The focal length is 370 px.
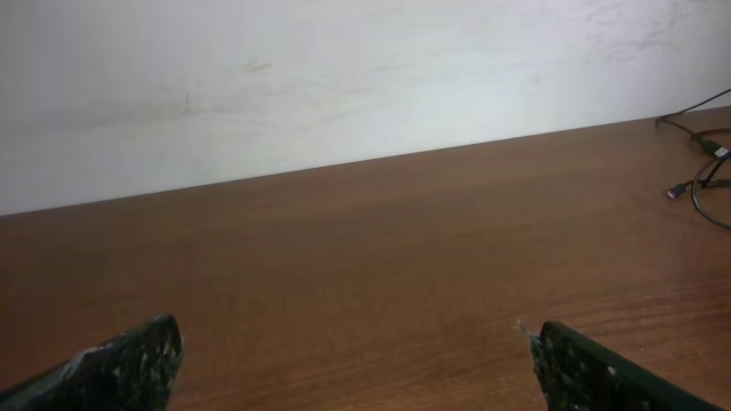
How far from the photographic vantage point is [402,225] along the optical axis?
45.0 centimetres

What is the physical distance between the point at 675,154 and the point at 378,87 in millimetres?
456

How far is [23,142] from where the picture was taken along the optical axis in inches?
21.06

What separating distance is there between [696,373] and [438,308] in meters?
0.183

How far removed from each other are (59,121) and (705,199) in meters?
0.859

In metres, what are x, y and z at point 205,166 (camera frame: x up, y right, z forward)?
(0.065, -0.260, 0.597)

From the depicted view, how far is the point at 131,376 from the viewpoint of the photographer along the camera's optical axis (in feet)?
0.243

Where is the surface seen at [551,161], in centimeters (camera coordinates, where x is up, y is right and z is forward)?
(6.8, 28.1, 56.2)

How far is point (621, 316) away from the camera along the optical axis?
0.302 m

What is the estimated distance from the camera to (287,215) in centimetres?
49.7

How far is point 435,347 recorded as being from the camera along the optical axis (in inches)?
11.54

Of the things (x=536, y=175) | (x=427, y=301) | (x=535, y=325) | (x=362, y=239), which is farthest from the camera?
(x=536, y=175)

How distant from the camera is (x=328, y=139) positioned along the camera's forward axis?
0.608m

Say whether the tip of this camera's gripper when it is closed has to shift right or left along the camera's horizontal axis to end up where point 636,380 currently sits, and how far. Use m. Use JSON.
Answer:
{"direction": "right", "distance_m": 0.049}

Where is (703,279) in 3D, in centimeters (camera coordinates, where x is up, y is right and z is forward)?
(-6.6, 30.2, 33.0)

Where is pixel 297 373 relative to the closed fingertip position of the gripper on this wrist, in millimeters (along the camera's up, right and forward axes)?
(-95, -52, 188)

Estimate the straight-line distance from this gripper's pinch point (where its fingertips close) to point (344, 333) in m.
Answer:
0.232

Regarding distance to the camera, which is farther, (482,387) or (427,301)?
(427,301)

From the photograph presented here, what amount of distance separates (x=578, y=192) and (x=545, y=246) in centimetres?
13.7

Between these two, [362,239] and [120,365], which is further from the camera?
[362,239]

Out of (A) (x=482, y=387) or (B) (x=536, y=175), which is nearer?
(A) (x=482, y=387)

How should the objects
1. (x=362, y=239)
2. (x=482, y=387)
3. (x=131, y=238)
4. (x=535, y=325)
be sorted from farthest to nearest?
(x=131, y=238), (x=362, y=239), (x=535, y=325), (x=482, y=387)

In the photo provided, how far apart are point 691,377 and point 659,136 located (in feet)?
1.641

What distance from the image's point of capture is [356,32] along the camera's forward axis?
0.536 meters

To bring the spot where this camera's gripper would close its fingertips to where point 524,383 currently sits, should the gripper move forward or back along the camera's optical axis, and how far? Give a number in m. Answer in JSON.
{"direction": "forward", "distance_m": 0.166}

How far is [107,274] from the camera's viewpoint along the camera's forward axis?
416 millimetres

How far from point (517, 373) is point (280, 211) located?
0.348 metres
